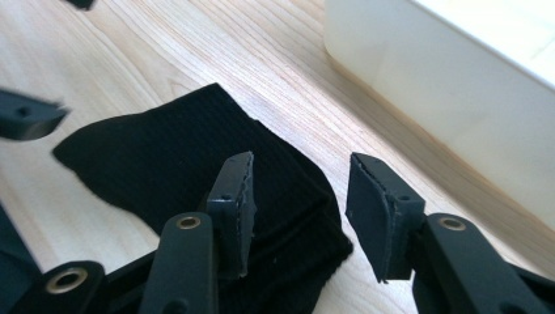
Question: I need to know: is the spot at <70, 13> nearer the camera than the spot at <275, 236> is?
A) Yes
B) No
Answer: B)

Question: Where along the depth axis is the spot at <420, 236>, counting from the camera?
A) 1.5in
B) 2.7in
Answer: B)

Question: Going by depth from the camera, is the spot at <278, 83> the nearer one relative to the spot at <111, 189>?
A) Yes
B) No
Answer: B)

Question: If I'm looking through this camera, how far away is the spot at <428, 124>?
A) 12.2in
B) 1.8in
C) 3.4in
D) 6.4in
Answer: D)

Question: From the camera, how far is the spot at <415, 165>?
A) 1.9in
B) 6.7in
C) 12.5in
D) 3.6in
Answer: B)

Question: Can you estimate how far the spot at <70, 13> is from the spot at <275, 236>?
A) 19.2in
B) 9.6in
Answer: B)

